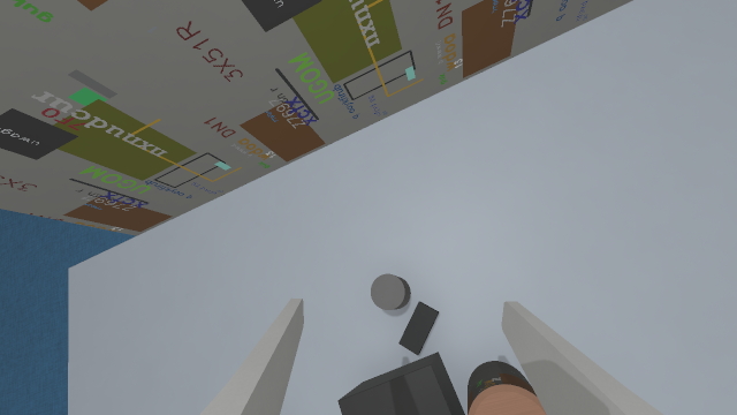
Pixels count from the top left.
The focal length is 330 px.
- what depth is the can @ (501, 391) at
I need it in centimeters. Reply in plain English.
- About 25.8 cm.
- How far away does the block @ (418, 327) sit from the point where this was shot (centimeters)? Reply in plain English.
- Looks like 38.6 cm.
- How far does the box @ (405, 392) lie from the point of view of this shot (centimeters)? Reply in plain English.
- It's roughly 31.1 cm from the lens.
